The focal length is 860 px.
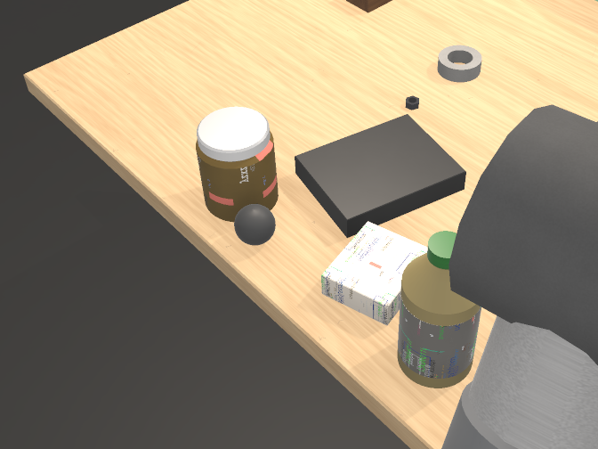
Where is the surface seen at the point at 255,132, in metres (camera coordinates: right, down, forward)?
(-0.043, -0.093, 0.865)

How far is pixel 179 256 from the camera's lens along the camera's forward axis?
1.896 meters

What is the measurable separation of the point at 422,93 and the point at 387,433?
0.734 m

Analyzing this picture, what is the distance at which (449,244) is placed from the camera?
67.8 centimetres

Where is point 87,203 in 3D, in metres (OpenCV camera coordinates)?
(-0.499, -0.049, 2.030)

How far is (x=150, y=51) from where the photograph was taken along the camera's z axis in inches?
45.61

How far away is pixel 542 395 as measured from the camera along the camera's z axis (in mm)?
292

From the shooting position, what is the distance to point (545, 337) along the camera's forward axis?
0.287 meters

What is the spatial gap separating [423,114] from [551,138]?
760 millimetres

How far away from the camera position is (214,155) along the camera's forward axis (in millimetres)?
855

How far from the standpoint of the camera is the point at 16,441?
1.586 meters

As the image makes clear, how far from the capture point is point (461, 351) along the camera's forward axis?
0.728 meters

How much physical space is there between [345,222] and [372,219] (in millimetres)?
32

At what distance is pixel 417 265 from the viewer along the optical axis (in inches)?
27.63

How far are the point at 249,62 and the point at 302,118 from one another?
141 mm

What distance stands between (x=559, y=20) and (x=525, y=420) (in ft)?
3.203

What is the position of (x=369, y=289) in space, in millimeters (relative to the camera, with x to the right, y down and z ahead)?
(67, 61, 805)

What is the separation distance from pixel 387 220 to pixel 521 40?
0.388 meters
